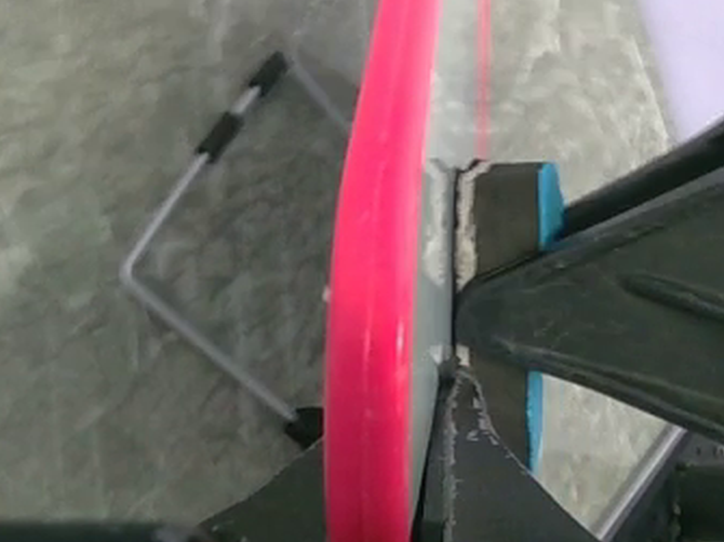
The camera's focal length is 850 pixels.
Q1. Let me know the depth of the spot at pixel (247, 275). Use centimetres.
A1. 40.7

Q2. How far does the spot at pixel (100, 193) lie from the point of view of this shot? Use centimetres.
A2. 36.0

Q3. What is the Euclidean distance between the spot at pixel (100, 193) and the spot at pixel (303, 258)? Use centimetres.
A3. 10.9

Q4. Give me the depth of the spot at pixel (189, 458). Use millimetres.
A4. 369

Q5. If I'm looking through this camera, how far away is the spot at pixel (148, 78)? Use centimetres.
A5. 38.5

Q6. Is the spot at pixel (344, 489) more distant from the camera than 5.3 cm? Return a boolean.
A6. True

